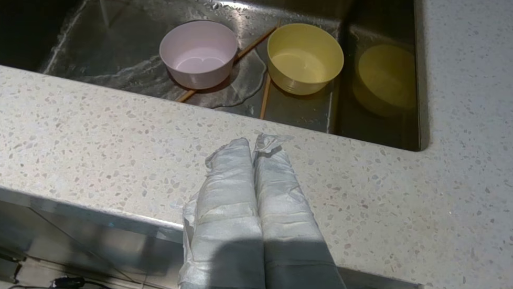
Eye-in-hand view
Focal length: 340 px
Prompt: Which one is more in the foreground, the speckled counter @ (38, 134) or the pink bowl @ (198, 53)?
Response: The speckled counter.

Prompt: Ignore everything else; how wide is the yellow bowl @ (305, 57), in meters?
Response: Something like 0.119 meters.

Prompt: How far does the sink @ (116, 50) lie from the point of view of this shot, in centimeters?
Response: 56.5 centimeters or so.

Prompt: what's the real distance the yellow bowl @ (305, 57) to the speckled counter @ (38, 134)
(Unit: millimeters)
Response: Around 446 millimeters.

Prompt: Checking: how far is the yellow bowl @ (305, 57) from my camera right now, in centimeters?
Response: 55.7 centimeters or so.

